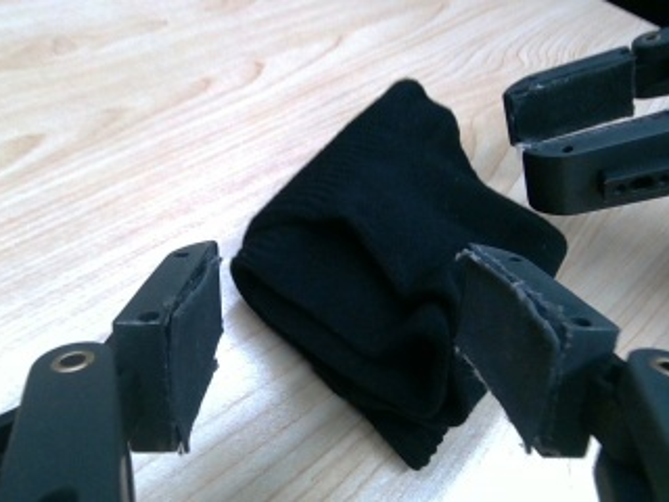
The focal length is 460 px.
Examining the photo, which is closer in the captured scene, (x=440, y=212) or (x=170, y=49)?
(x=440, y=212)

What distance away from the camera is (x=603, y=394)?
6.9cm

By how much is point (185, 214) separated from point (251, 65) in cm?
11.0

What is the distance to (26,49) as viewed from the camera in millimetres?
206

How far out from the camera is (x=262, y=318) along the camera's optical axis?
149mm

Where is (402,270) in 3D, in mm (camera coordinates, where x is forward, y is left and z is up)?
(126, -18, -5)

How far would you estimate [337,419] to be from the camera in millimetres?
137

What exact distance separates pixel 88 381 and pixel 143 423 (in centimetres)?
1.6

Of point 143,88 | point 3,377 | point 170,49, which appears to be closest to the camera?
point 3,377

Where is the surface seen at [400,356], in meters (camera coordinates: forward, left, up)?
(0.120, -0.017, -0.027)

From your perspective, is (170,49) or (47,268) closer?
(47,268)

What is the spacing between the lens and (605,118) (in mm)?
168

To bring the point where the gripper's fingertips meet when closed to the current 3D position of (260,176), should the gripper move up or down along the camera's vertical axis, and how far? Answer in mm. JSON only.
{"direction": "up", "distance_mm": 39}

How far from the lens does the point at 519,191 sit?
0.732 feet

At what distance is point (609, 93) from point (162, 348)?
16.8 cm

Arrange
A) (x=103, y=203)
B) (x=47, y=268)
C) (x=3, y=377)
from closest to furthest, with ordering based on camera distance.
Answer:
(x=3, y=377)
(x=47, y=268)
(x=103, y=203)

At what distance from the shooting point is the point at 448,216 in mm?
153

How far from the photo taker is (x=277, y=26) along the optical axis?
0.270 m

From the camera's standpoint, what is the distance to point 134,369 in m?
0.068

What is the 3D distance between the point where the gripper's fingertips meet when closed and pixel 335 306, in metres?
0.015

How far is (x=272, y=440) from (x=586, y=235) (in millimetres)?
169

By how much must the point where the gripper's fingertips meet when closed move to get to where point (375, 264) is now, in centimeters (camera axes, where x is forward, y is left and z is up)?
(1.7, -1.1, 0.4)

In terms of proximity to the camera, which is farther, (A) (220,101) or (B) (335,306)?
(A) (220,101)

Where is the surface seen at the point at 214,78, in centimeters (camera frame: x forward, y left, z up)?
(22.5, 6.1, 8.7)

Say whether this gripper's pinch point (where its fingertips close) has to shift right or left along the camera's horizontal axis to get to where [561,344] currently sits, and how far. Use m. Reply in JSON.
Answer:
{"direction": "right", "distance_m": 0.034}

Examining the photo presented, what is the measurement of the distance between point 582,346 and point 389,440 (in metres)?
0.078
